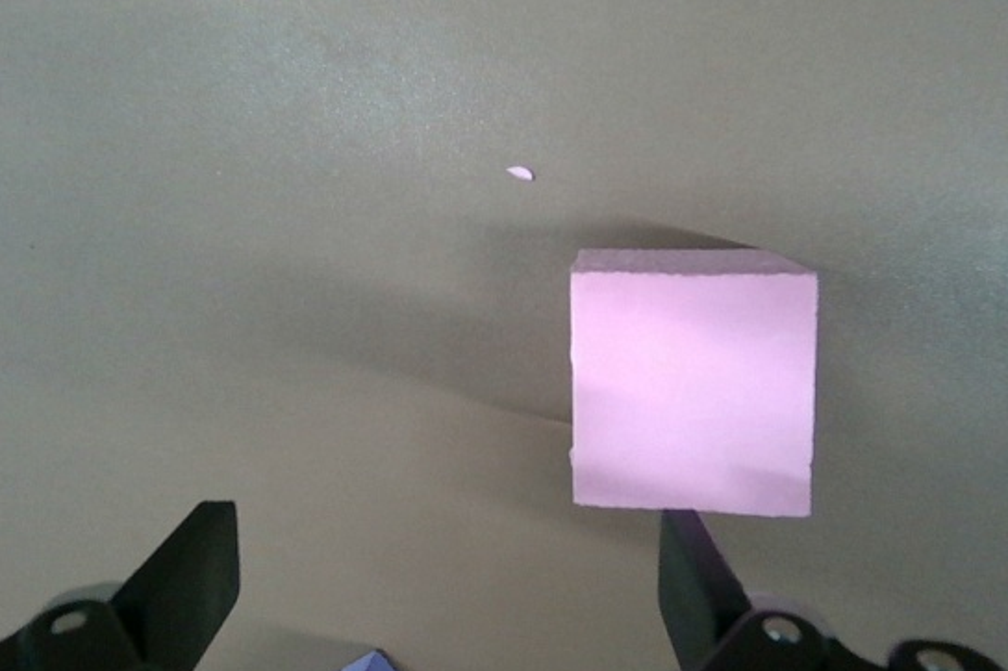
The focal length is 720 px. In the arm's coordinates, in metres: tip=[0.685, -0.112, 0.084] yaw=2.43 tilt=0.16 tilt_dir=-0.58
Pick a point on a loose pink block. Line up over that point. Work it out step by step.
Loose pink block: pixel (695, 379)
Going straight down, the gripper lands at: (507, 422)
Gap right in the image ≈ 0.058 m
Gap up in the image ≈ 0.033 m
Image right, in the arm's axes = (cos(yaw), sin(yaw)) = (cos(2.43), sin(2.43)) = (-0.757, 0.653)
Image up, in the arm's axes = (-sin(yaw), cos(yaw)) = (-0.653, -0.757)
Move = gap right × image right + gap up × image up = 0.058 × (-0.757, 0.653) + 0.033 × (-0.653, -0.757) = (-0.065, 0.013) m
Target = tip + move = (0.685, -0.112) + (-0.065, 0.013) = (0.620, -0.099) m
Length of the move = √((-0.065)² + 0.013²) = 0.066 m
Already lined up (within 0.02 m)? 0.066 ≥ 0.02, so no
